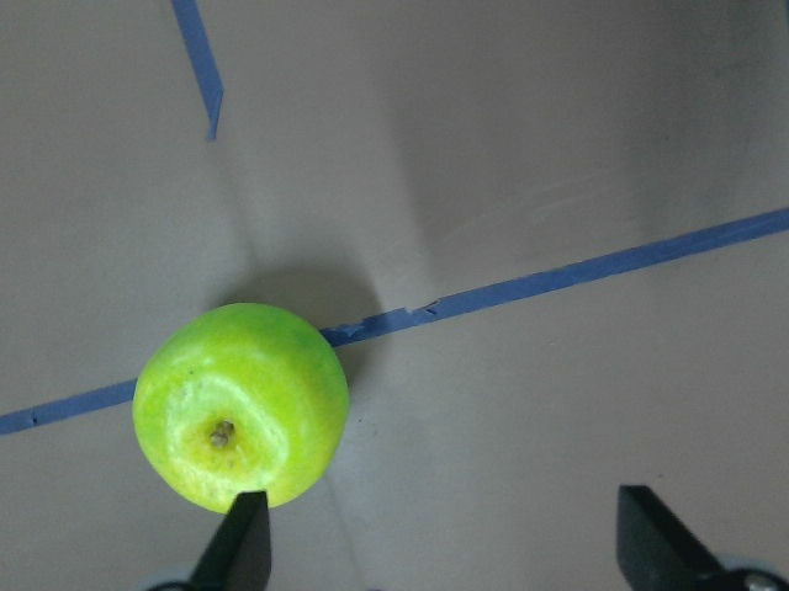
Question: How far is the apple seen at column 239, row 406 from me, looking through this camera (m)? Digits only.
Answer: 0.210

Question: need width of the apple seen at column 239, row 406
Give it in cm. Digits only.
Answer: 8.0

